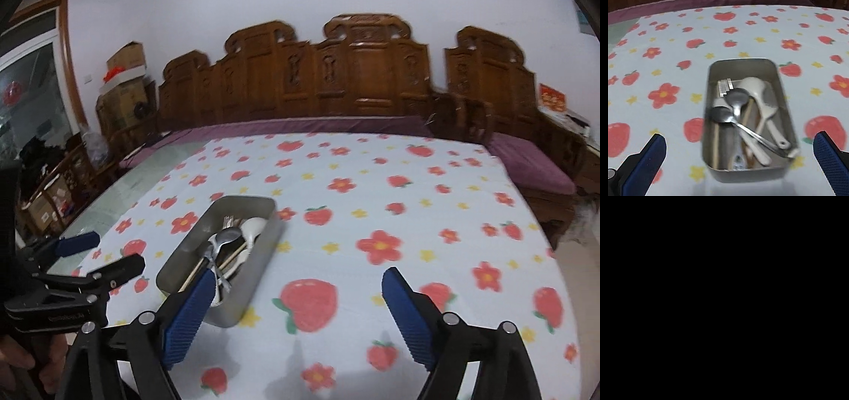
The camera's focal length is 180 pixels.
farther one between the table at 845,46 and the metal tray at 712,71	the table
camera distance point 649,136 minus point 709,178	5.2 cm
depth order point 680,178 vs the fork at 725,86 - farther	the fork at 725,86
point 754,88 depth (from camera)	32.9 cm
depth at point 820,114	30.4 cm
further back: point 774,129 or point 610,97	point 610,97
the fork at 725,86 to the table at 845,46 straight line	38.4 cm
